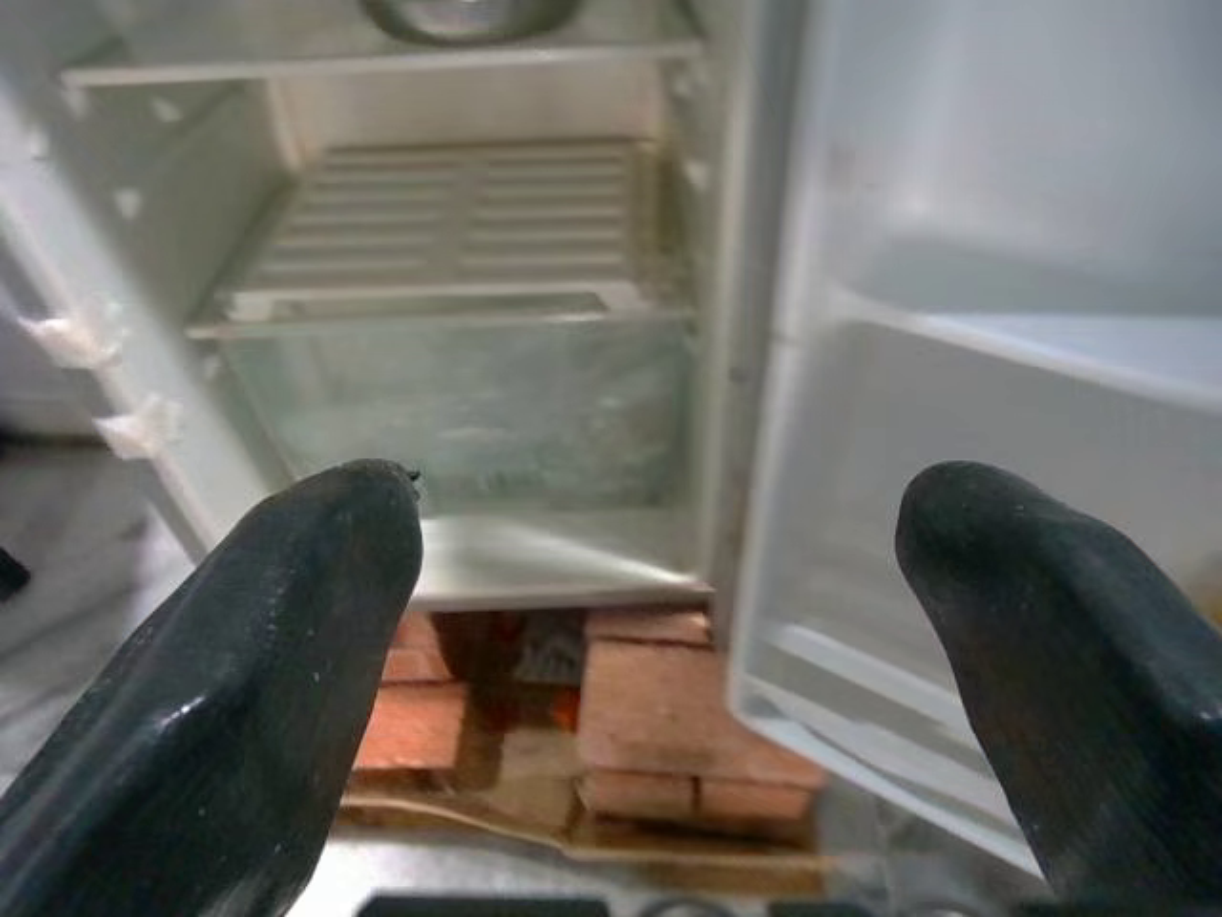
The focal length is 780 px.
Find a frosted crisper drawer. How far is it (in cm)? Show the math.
Location: (562, 415)
Endpoints: (260, 417), (686, 417)
Size in the image = 686 - 260 = 426 px
Actual size ~ 34.6 cm
Depth = focal length * actual size / size in the image = 780 * 34.6 / 426 = 63.4 cm
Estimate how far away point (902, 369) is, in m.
0.310
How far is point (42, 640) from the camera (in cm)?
91.7
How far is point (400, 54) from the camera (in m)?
0.436
